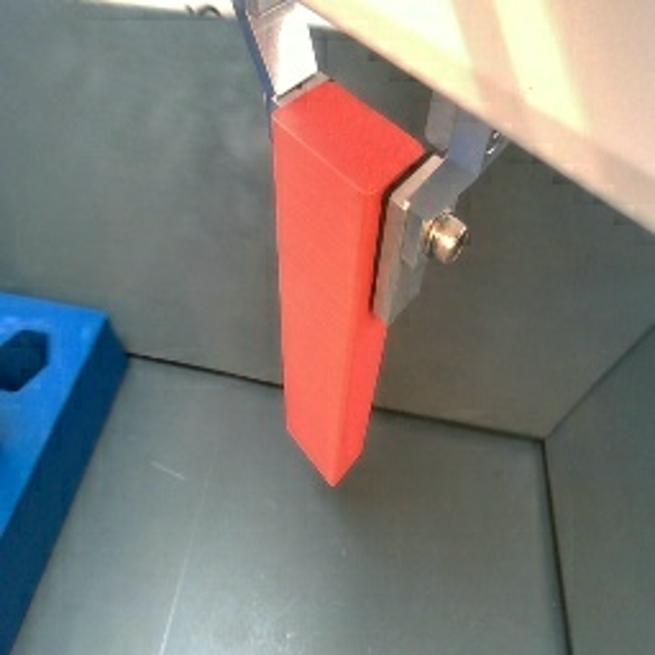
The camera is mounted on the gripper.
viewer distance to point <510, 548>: 0.28 m
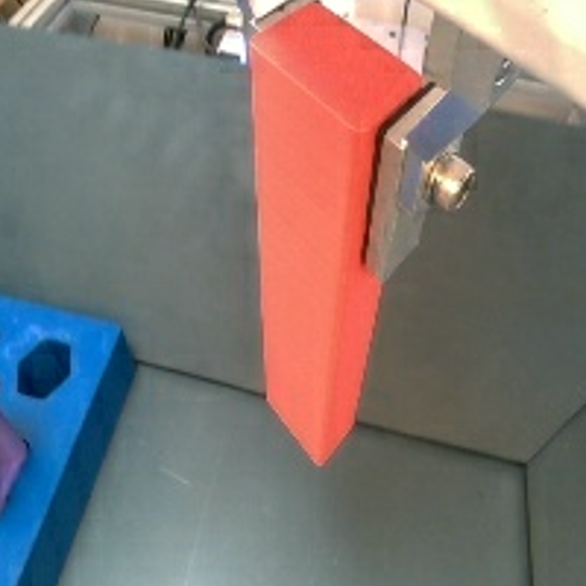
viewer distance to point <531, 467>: 0.37 m
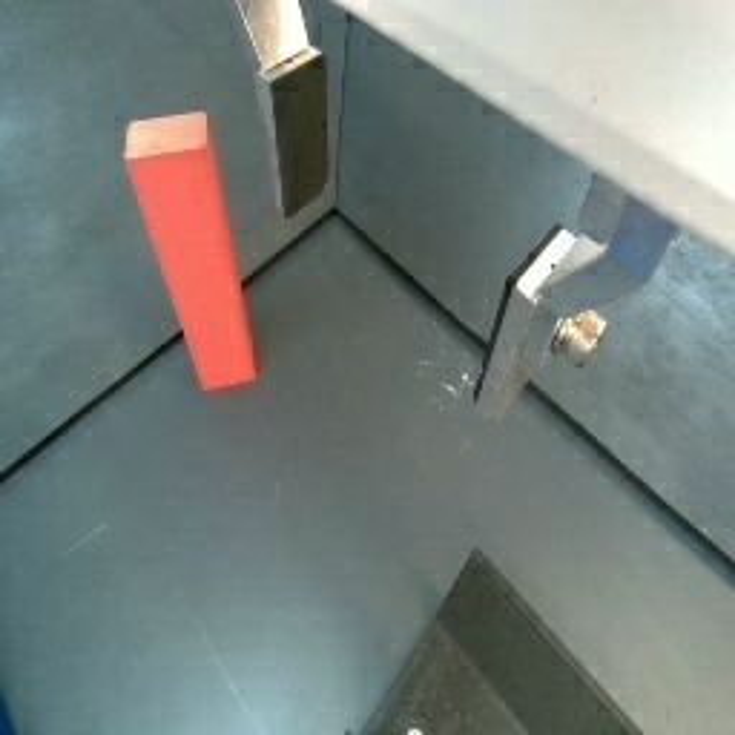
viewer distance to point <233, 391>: 0.34 m
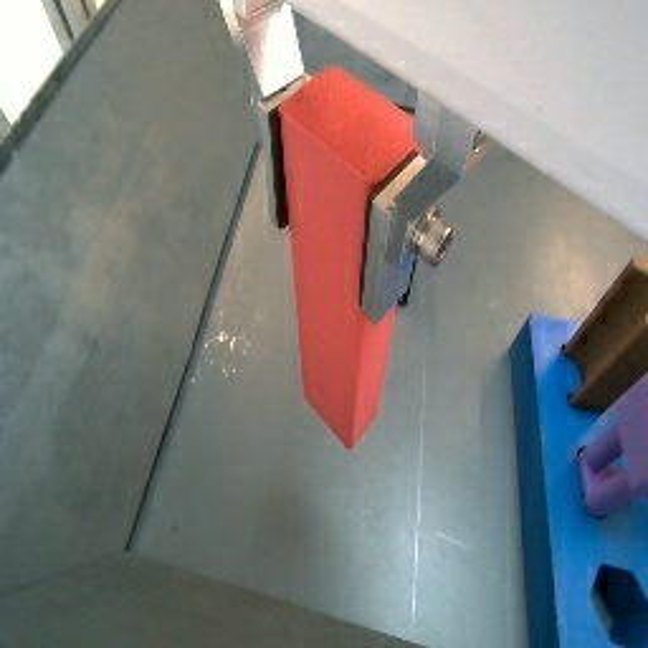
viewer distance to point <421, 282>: 0.47 m
